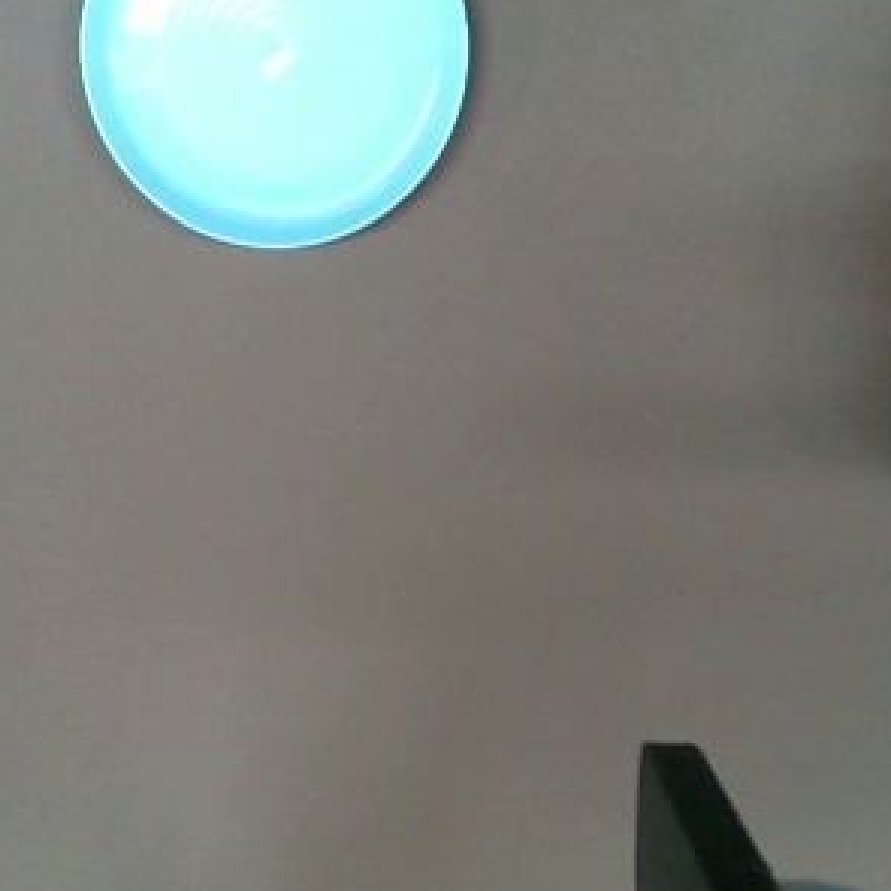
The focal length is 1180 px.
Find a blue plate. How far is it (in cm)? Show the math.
Location: (273, 7)
Endpoints: (80, 46), (466, 46)
Apparent size = 466 − 80 = 386 px
Real size ≈ 18.3 cm
Distance = focal length × real size / apparent size = 1180 × 18.3 / 386 = 55.9 cm
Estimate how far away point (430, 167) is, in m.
0.576
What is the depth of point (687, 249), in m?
0.580
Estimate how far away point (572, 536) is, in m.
0.618
